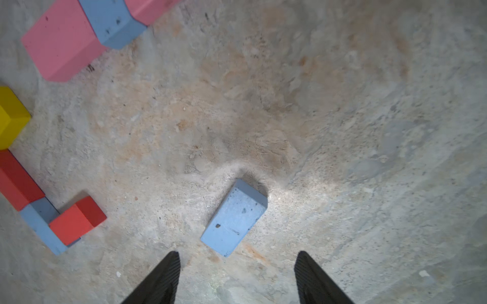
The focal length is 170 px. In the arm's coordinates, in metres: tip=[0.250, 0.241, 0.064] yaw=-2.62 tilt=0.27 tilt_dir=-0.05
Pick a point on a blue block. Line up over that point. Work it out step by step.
Blue block: pixel (242, 208)
Spot straight below the gripper: (248, 215)
Offset right in the image ≈ -0.005 m
Offset up in the image ≈ 0.005 m
Image right, in the arm's axes = (cos(yaw), sin(yaw)) = (cos(-2.62), sin(-2.62)) = (-0.867, -0.498)
Image up, in the arm's axes = (-sin(yaw), cos(yaw)) = (0.498, -0.867)
Move = offset right × image right + offset up × image up = -0.005 × (-0.867, -0.498) + 0.005 × (0.498, -0.867) = (0.007, -0.002) m
New position = tip + move = (0.250, 0.241) + (0.007, -0.002) = (0.257, 0.239) m
Length of the move = √(0.007² + (-0.002)²) = 0.007 m
Lined up before the move (within 0.02 m)? 0.007 < 0.02, so yes
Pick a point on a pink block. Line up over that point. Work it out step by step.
Pink block: pixel (61, 43)
Spot straight below the gripper: (248, 215)
Offset right in the image ≈ -0.132 m
Offset up in the image ≈ 0.113 m
Image right, in the arm's axes = (cos(yaw), sin(yaw)) = (cos(-2.62), sin(-2.62)) = (-0.867, -0.498)
Image up, in the arm's axes = (-sin(yaw), cos(yaw)) = (0.498, -0.867)
Move = offset right × image right + offset up × image up = -0.132 × (-0.867, -0.498) + 0.113 × (0.498, -0.867) = (0.171, -0.032) m
New position = tip + move = (0.250, 0.241) + (0.171, -0.032) = (0.421, 0.209) m
Length of the move = √(0.171² + (-0.032)²) = 0.174 m
Lined up before the move (within 0.02 m)? 0.174 ≥ 0.02, so no
